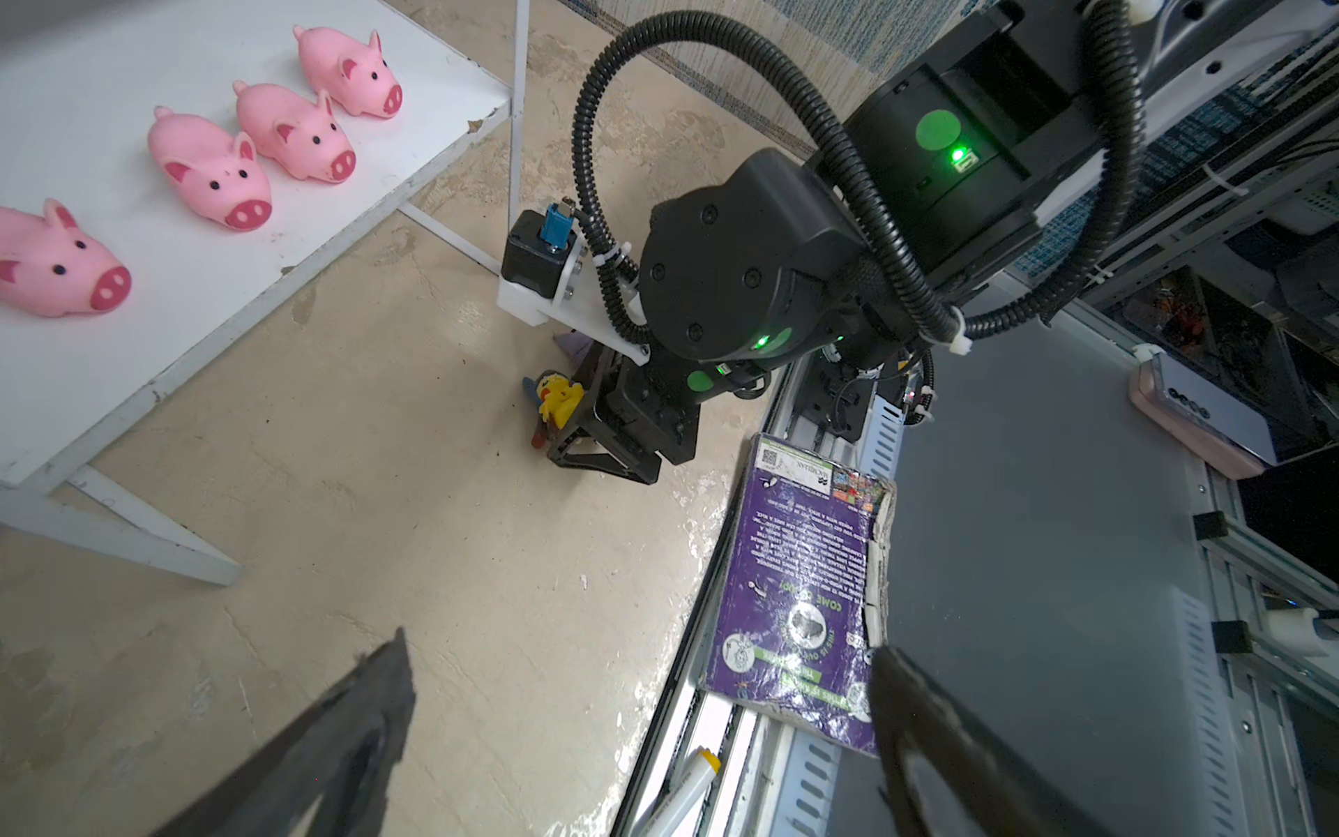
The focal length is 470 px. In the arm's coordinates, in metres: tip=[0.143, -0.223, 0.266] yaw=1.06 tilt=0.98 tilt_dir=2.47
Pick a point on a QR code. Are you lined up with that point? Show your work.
QR code: at (768, 458)
Where the gripper would land if lowered straight down: (547, 674)
Gap right in the image ≈ 0.173 m
Gap up in the image ≈ 0.152 m
Image right, in the arm's axes = (cos(yaw), sin(yaw)) = (cos(1.06), sin(1.06)) = (0.489, 0.872)
Image up, in the arm's axes = (-sin(yaw), cos(yaw)) = (-0.872, 0.489)
Move = gap right × image right + gap up × image up = 0.173 × (0.489, 0.872) + 0.152 × (-0.872, 0.489) = (-0.048, 0.225) m
New position = tip + move = (0.143, -0.223) + (-0.048, 0.225) = (0.095, 0.002) m
Length of the move = √((-0.048)² + 0.225²) = 0.230 m
Lined up (within 0.02 m)? 0.230 ≥ 0.02, so no
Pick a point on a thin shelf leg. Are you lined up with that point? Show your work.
Thin shelf leg: at (517, 109)
Where the gripper would land if lowered straight down: (547, 674)
Gap right in the image ≈ -0.056 m
Gap up in the image ≈ 0.292 m
Image right, in the arm's axes = (cos(yaw), sin(yaw)) = (cos(1.06), sin(1.06)) = (0.489, 0.872)
Image up, in the arm's axes = (-sin(yaw), cos(yaw)) = (-0.872, 0.489)
Move = gap right × image right + gap up × image up = -0.056 × (0.489, 0.872) + 0.292 × (-0.872, 0.489) = (-0.282, 0.094) m
New position = tip + move = (0.143, -0.223) + (-0.282, 0.094) = (-0.139, -0.129) m
Length of the move = √((-0.282)² + 0.094²) = 0.297 m
Lined up (within 0.02 m)? 0.297 ≥ 0.02, so no
